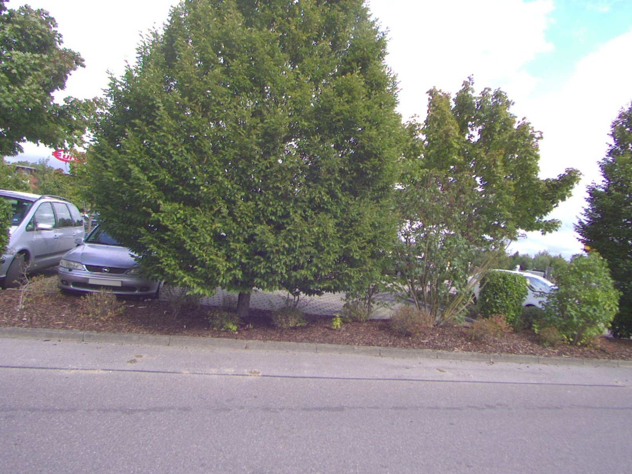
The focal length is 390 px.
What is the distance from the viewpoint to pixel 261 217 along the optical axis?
16.2 ft

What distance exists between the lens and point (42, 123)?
965 centimetres

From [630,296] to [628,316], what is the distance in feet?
1.86

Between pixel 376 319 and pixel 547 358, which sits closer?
pixel 547 358

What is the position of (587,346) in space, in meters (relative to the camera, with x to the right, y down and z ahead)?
(5.34, 2.08, 7.63)

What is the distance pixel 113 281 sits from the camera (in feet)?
21.1

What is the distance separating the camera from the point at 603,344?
7.77 metres

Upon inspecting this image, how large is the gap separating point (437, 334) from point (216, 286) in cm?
402

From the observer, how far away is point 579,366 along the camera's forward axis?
6755mm

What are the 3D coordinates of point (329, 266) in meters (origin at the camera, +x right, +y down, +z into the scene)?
(0.18, 0.40, 5.44)

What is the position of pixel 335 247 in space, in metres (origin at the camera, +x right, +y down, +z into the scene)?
(0.27, 0.13, 5.28)

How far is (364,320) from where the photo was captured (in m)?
7.17

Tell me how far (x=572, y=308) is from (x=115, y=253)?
27.8 ft

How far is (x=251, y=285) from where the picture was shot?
17.1ft

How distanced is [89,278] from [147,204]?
8.54 feet

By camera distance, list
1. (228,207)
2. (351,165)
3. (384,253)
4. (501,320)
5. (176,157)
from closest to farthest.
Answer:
(176,157)
(228,207)
(351,165)
(384,253)
(501,320)

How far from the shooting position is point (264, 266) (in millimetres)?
4956

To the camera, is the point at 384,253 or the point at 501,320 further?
the point at 501,320

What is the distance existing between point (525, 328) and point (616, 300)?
1.79 meters

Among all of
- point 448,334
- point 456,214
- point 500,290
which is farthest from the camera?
point 500,290

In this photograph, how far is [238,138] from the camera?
4.72 meters

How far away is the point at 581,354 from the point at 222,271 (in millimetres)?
6801

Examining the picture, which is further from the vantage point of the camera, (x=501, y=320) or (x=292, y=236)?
(x=501, y=320)
